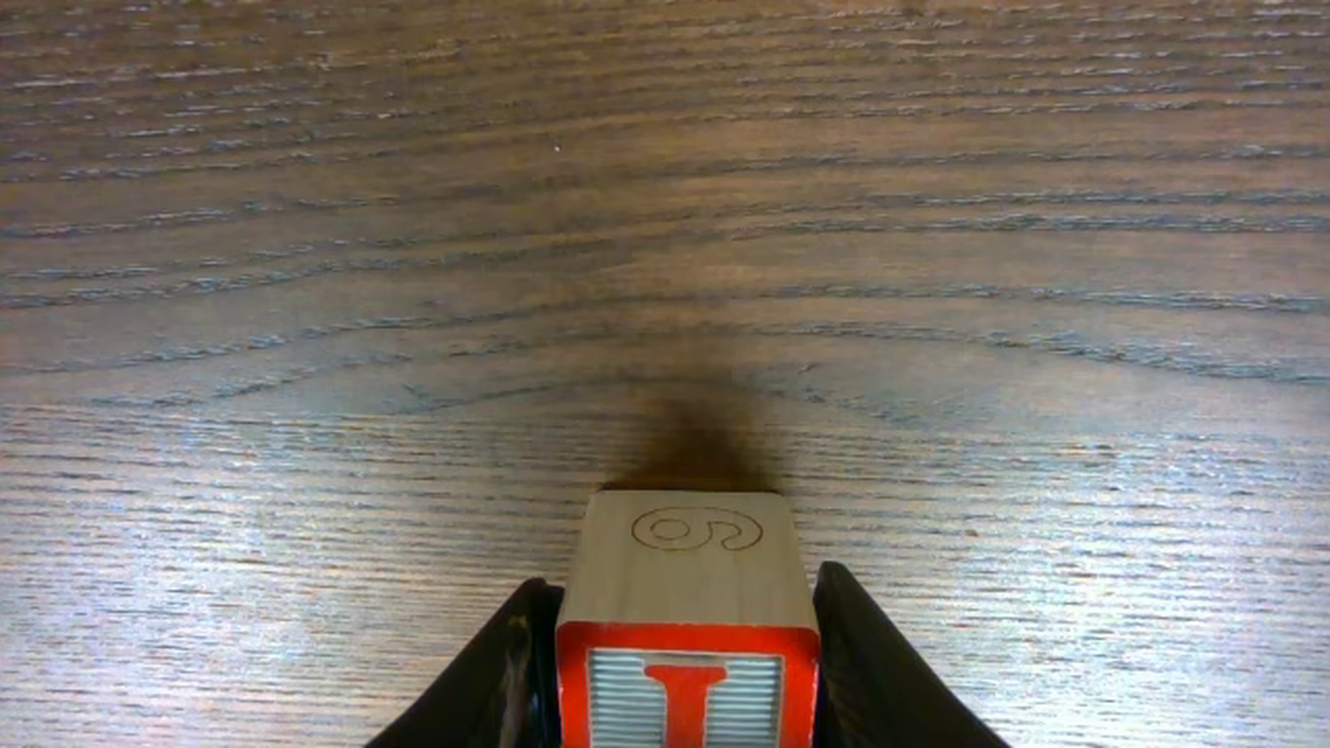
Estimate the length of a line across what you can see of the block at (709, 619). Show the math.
Physical span ≈ 2.8 cm
Edge pixels: (560, 619), (815, 619)
Span in pixels = 815 − 560 = 255 px
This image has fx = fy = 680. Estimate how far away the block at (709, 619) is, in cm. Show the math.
Depth = focal length × physical span / span in pixels = 680 × 2.8 / 255 = 7.5 cm
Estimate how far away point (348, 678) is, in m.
0.12
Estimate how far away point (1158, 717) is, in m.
0.11
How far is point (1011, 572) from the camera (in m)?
0.10
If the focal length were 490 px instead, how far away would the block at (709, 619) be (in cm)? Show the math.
Depth = focal length × physical span / span in pixels = 490 × 2.8 / 255 = 5.4 cm
